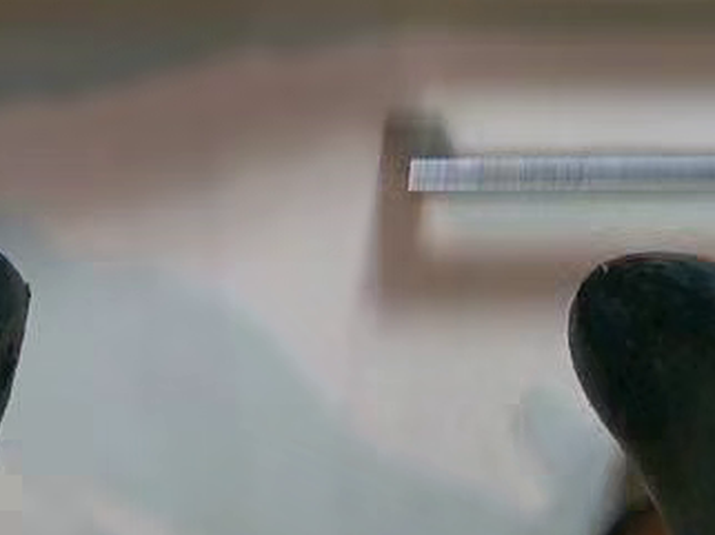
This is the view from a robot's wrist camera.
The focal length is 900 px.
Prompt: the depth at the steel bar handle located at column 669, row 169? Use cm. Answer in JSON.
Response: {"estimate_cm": 25.0}

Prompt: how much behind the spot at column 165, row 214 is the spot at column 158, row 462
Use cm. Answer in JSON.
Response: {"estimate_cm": 5.9}

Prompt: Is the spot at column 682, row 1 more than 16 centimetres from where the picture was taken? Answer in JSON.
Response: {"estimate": true}

